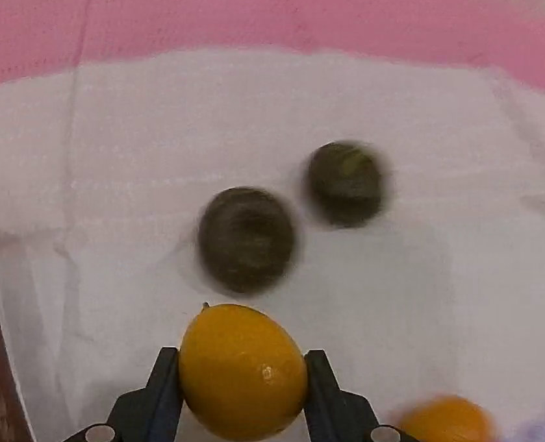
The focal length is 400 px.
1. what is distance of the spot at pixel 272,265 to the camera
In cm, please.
15.4 centimeters.
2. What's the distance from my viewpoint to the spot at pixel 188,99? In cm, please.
21.5 centimeters.
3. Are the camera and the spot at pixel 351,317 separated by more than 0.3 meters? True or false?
False.
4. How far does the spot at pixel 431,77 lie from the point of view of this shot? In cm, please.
26.0 centimeters.
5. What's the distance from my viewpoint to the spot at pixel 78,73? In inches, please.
8.6 inches.
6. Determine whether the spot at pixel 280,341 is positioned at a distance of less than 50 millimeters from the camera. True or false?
False.
